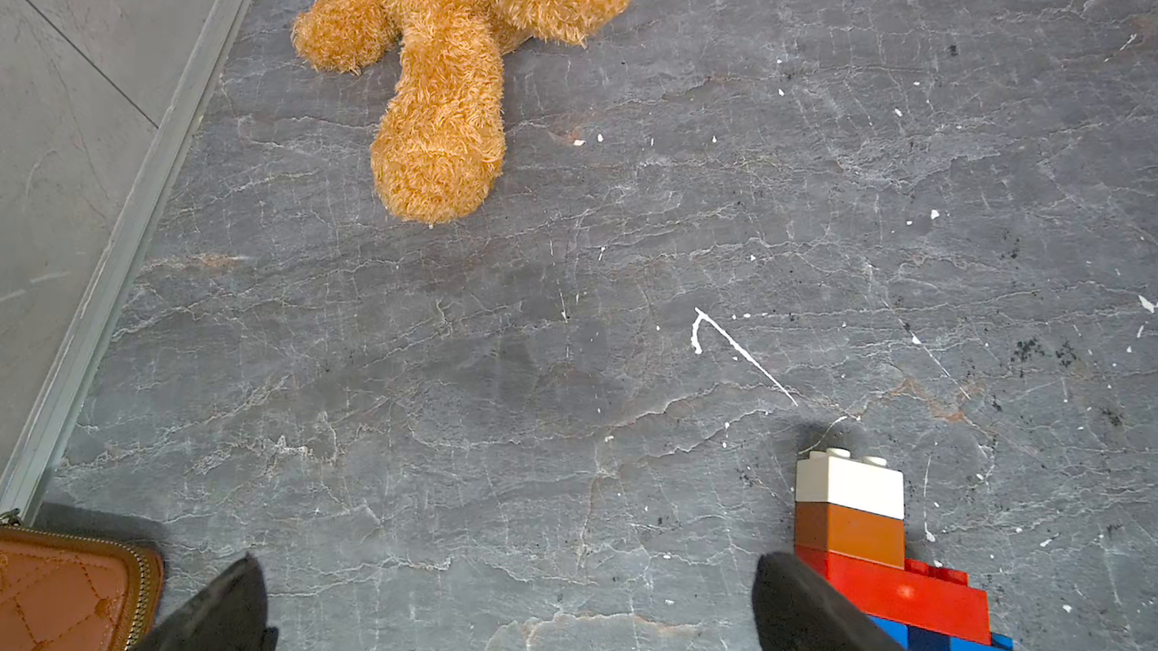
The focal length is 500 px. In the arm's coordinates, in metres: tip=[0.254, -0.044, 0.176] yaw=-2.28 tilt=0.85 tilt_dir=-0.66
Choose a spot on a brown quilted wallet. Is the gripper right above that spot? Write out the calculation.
Brown quilted wallet: pixel (41, 604)
Where the gripper would land: (533, 553)
Gap right in the image ~ -0.226 m
Gap up in the image ~ -0.020 m
Image right, in the arm's axes = (cos(yaw), sin(yaw)) = (cos(-2.28), sin(-2.28)) = (-0.651, -0.759)
Image up, in the arm's axes = (-sin(yaw), cos(yaw)) = (0.759, -0.651)
Move = gap right * image right + gap up * image up = -0.226 * (-0.651, -0.759) + (-0.020) * (0.759, -0.651) = (0.132, 0.185) m
New position = tip + move = (0.254, -0.044) + (0.132, 0.185) = (0.386, 0.141) m
Length of the move = sqrt(0.132**2 + 0.185**2) = 0.227 m
Lined up (within 0.02 m)? 0.227 >= 0.02, so no
